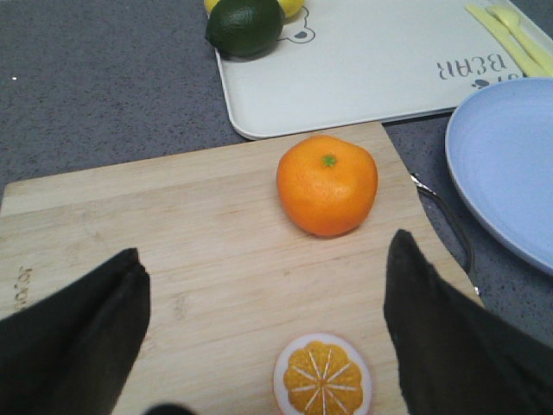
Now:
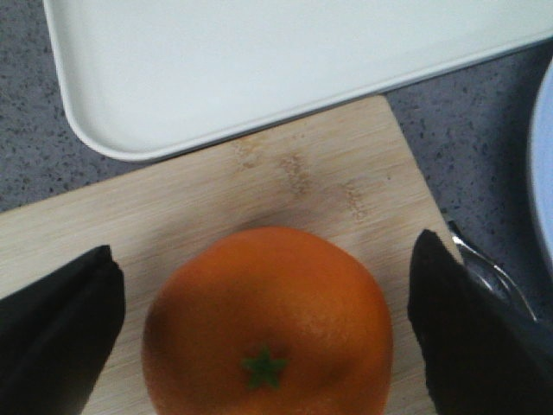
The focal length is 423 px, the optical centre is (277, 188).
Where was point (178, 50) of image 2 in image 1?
[279, 102]
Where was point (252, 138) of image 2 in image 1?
[316, 132]
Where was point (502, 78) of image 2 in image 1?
[440, 124]
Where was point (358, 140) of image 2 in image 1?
[367, 137]
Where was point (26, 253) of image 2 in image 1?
[210, 165]
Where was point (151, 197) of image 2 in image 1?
[268, 150]
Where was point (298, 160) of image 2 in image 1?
hidden
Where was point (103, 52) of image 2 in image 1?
[243, 101]
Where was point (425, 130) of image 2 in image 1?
[401, 142]
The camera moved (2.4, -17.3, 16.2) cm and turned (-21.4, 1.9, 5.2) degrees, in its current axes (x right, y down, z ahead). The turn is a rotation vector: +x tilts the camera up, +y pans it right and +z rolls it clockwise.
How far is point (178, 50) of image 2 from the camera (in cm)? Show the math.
Same point in image 1: (279, 102)
Lens distortion: small
Corrected for the turn = (279, 102) rotated by (21.4, -1.9, -5.2) degrees = (247, -85)
Shift in y = -85 - 50 = -135 px
Pixels from centre = -85 - 188 = -273 px
Depth = (focal length * move down - pixels from centre * move ahead) / shift = (423 * (-17.3) - (-273) * 16.2) / (-135) = (-7317.9 - (-4422.6)) / (-135) = -2895.3 / (-135) = 21.4 cm
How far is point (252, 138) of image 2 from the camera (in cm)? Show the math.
Same point in image 1: (316, 132)
Lens distortion: small
Corrected for the turn = (316, 132) rotated by (21.4, -1.9, -5.2) degrees = (292, -49)
Shift in y = -49 - 138 = -187 px
Pixels from centre = -49 - 188 = -237 px
Depth = (focal length * move down - pixels from centre * move ahead) / shift = (423 * (-17.3) - (-237) * 16.2) / (-187) = (-7317.9 - (-3839.4)) / (-187) = -3478.5 / (-187) = 18.6 cm
